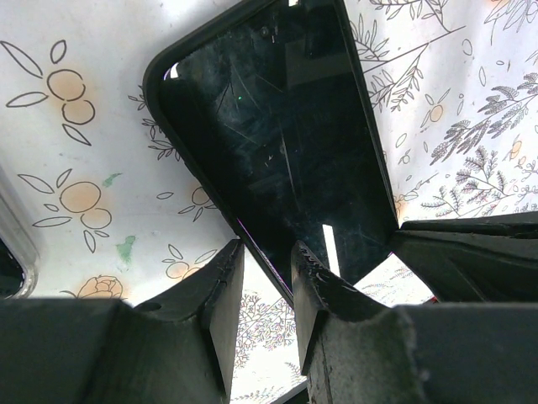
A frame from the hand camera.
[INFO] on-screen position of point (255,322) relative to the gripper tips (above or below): Below.
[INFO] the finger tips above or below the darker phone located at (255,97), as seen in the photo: Below.
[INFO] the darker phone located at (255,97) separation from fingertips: 2.6 in.
